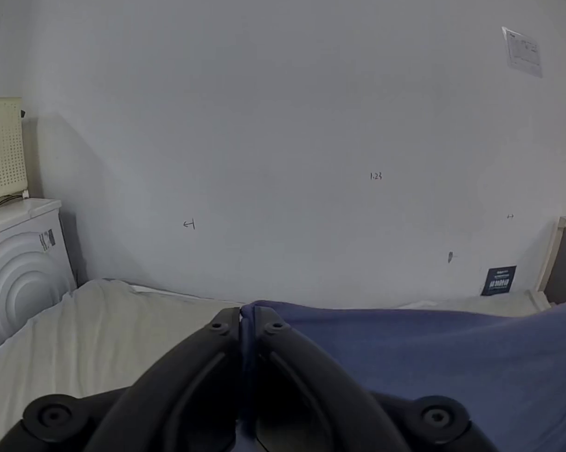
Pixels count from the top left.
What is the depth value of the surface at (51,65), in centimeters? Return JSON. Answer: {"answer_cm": 74.4}
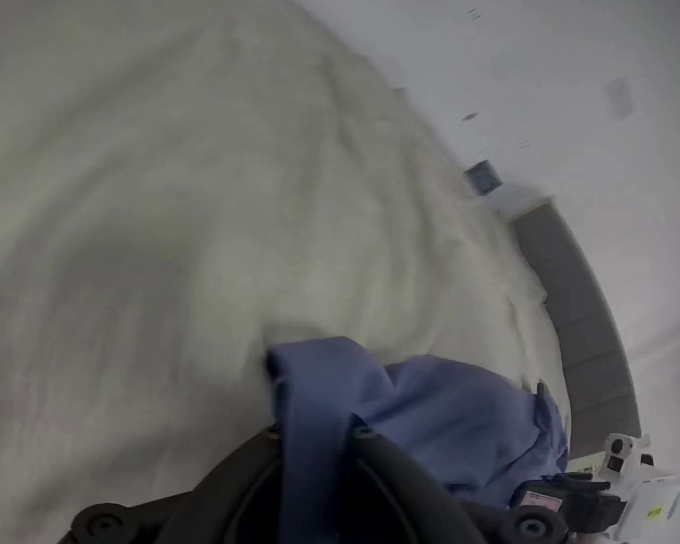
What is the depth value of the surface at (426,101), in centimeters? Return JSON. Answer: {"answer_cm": 96.7}
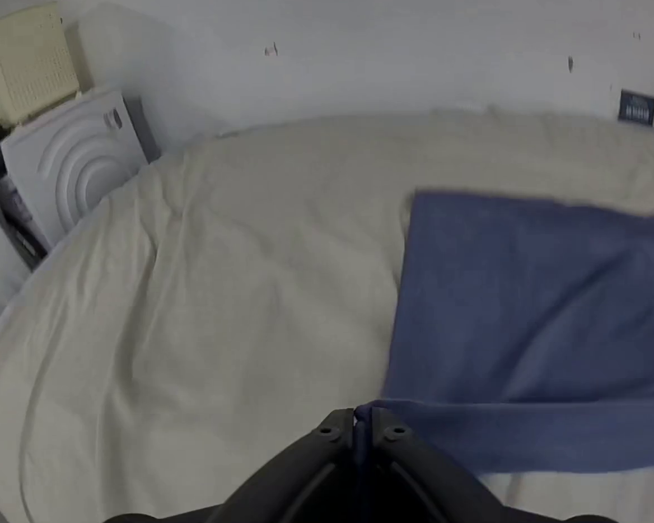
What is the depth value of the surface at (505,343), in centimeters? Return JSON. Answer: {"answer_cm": 23.2}
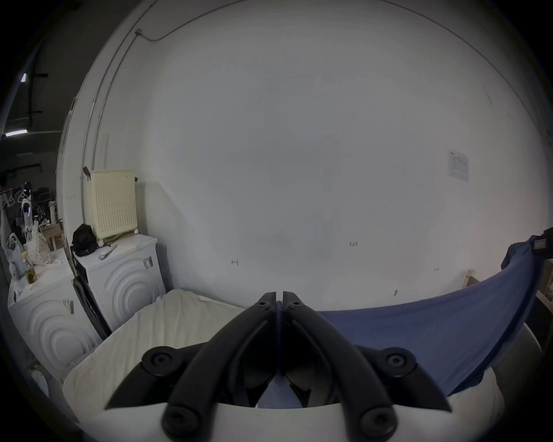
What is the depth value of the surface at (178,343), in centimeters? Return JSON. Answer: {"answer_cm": 53.1}
